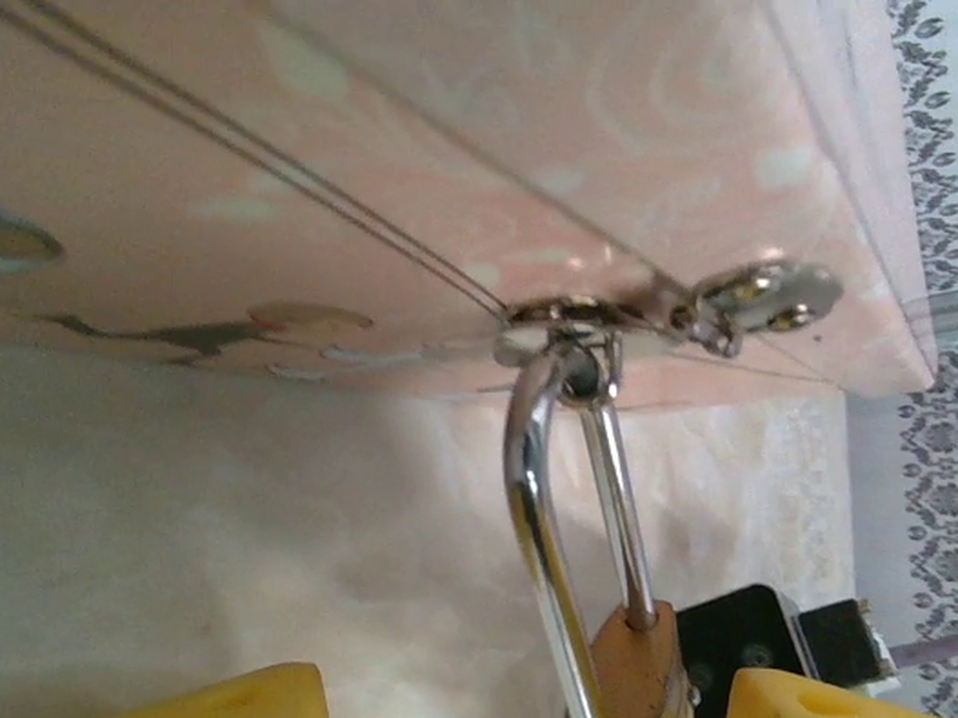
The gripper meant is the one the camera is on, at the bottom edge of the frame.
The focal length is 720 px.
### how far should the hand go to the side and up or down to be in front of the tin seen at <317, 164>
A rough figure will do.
Left 14 mm, up 68 mm

